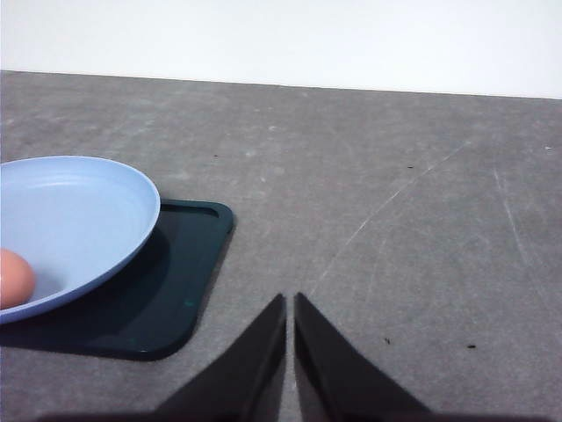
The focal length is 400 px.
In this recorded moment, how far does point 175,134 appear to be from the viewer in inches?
20.45

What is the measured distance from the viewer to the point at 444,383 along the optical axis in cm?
23.2

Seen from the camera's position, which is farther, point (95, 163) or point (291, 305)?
point (95, 163)

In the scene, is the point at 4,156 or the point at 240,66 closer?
the point at 4,156

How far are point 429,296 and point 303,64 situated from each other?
0.518 m

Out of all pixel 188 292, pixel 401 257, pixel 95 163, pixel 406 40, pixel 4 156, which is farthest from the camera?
pixel 406 40

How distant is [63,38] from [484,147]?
2.342 ft

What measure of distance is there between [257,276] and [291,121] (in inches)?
12.77

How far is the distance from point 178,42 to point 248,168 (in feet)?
1.227

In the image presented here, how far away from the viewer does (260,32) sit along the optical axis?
26.47 inches

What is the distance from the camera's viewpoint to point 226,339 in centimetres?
25.3

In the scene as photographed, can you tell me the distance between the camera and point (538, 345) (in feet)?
0.842

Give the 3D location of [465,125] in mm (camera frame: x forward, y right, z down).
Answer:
(580, 258, -123)

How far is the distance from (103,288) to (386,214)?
25.0 centimetres

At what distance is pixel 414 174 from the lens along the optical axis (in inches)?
17.61

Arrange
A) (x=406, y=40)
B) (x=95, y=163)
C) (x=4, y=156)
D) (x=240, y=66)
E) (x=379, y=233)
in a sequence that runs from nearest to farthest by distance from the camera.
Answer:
1. (x=379, y=233)
2. (x=95, y=163)
3. (x=4, y=156)
4. (x=406, y=40)
5. (x=240, y=66)

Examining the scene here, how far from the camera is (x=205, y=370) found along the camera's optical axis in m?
0.078

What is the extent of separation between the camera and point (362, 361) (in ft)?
0.269

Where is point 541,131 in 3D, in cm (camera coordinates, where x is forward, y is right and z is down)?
(56.9, 36.1, -11.2)

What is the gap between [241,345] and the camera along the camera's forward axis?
8.8 centimetres

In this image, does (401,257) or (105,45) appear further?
(105,45)

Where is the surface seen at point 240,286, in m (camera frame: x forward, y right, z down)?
(0.293, -0.036, 0.056)

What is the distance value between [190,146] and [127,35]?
343mm
